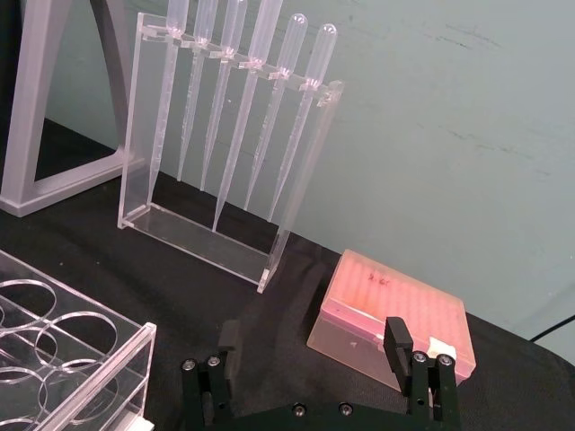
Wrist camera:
How much distance separates the camera from the spot at pixel 98,251?
Options: 64.5 cm | 30.8 cm | 7.0 cm | 14.7 cm
=> 30.8 cm
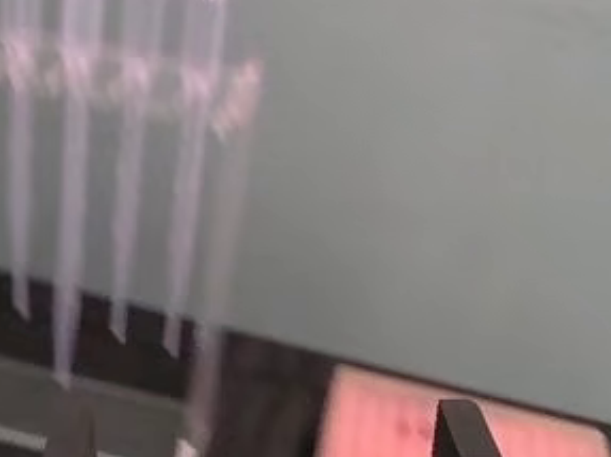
How much distance separates the camera from the spot at pixel 260,49?
Options: 71.3 cm | 117.5 cm
=> 71.3 cm
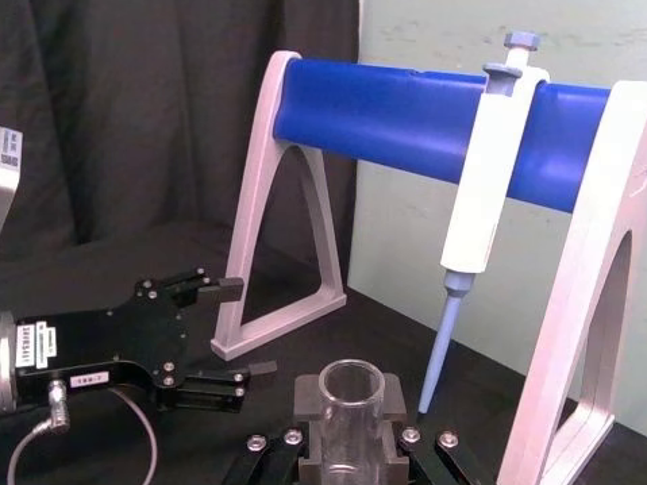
How much distance separates the camera from the spot at pixel 539,119?
Options: 30.6 cm | 63.8 cm
=> 30.6 cm
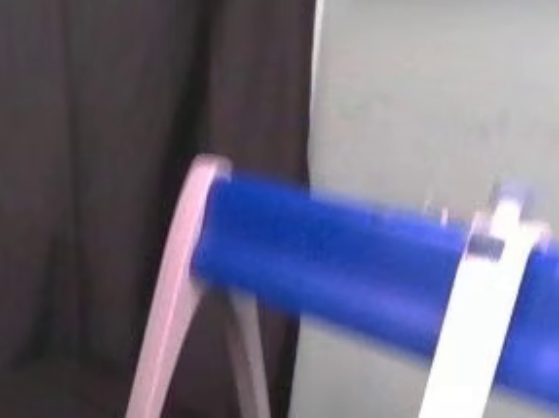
How much distance separates the camera from the spot at pixel 304,257?
Options: 44.1 cm | 24.1 cm
=> 44.1 cm
